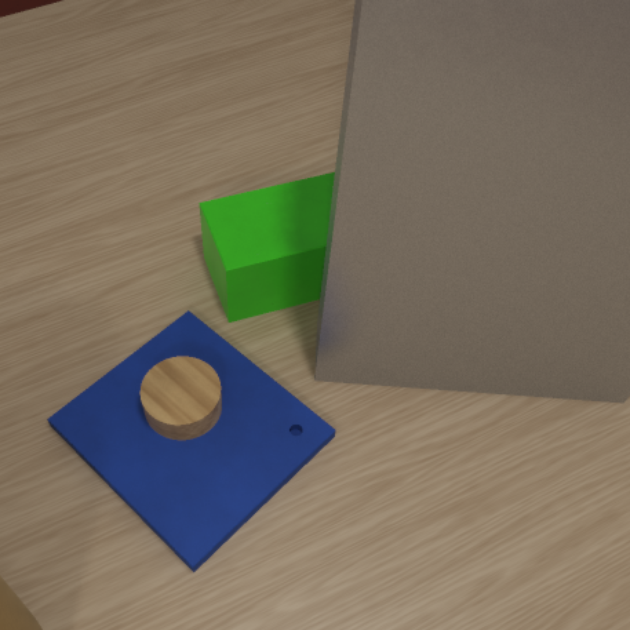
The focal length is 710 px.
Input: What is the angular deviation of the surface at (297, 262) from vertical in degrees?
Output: 0 deg
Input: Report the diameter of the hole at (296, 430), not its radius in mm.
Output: 7mm
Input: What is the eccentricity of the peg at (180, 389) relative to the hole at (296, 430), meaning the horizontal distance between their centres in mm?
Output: 64mm
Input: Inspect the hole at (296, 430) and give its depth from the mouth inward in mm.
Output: 6mm
